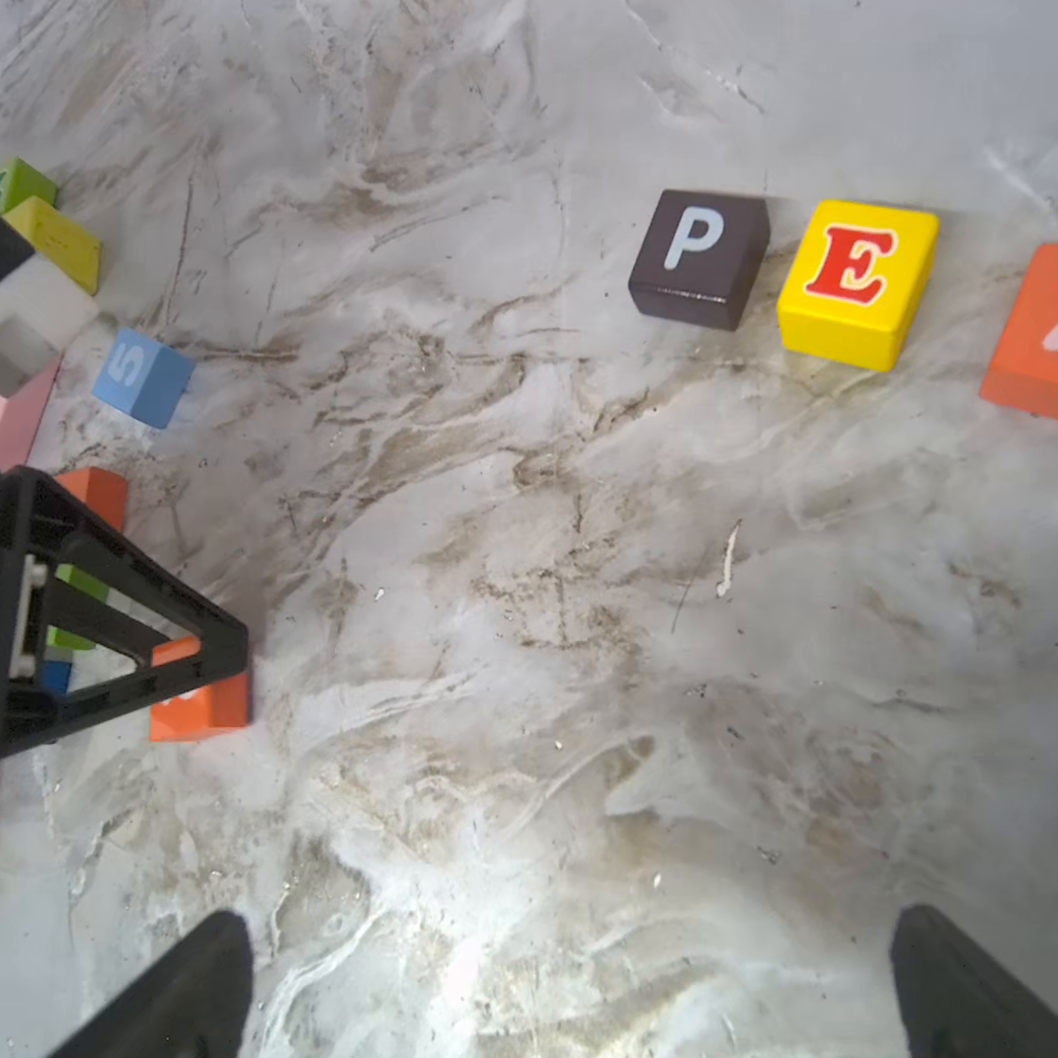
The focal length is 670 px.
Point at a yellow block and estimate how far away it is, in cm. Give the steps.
Pixel: (867, 251)
Edge pixels: (795, 260), (919, 301)
Span in the image = √((919 - 795)² + (301 - 260)²) = 131 px
True span ≈ 3.0 cm
Depth = focal length · true span / span in the image = 670 · 3.0 / 131 = 15.3 cm
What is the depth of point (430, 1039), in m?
0.178
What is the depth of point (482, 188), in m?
0.234
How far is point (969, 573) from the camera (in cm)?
15.4
